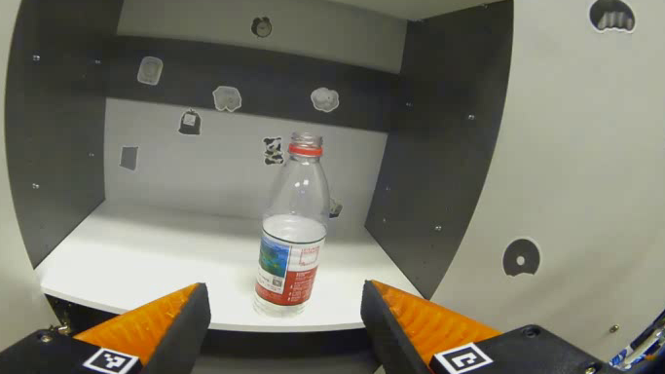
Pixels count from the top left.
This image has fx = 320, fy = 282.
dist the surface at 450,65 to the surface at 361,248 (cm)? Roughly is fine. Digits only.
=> 35
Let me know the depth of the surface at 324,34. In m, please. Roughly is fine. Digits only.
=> 0.45
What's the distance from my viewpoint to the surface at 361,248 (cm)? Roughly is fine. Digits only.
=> 53
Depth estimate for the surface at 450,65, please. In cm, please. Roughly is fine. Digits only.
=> 37
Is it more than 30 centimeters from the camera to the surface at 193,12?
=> yes
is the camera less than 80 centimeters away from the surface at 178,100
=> yes
